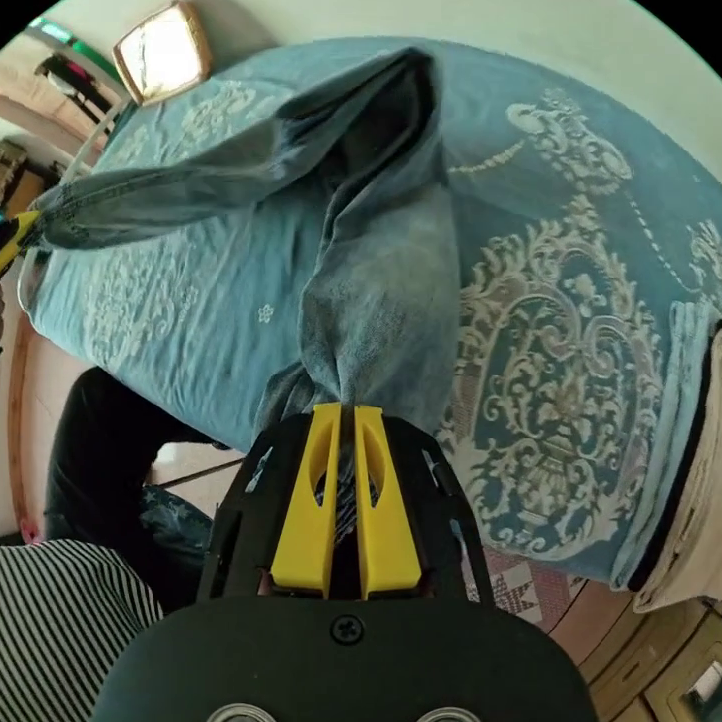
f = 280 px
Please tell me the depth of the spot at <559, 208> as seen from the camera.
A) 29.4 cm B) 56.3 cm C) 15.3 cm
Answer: A
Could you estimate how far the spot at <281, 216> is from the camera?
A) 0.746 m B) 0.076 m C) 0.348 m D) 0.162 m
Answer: C
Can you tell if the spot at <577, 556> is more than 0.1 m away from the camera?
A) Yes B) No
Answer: A
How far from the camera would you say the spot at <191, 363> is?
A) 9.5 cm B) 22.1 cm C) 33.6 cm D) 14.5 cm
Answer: C
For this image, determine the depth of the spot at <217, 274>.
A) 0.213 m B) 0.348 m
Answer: B
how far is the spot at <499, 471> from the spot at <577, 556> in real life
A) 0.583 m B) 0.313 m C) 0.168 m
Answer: C
